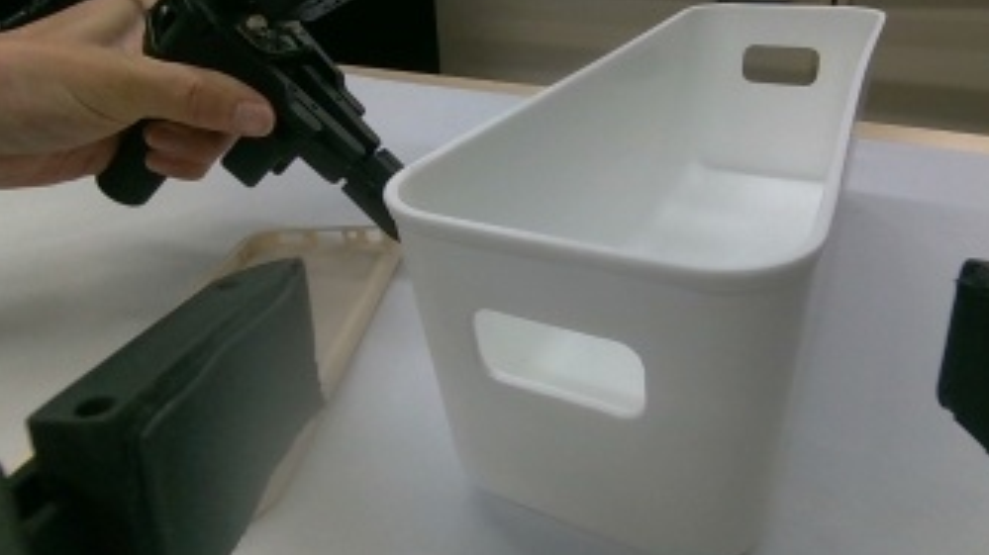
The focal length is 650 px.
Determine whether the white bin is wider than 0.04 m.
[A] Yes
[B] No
[A] Yes
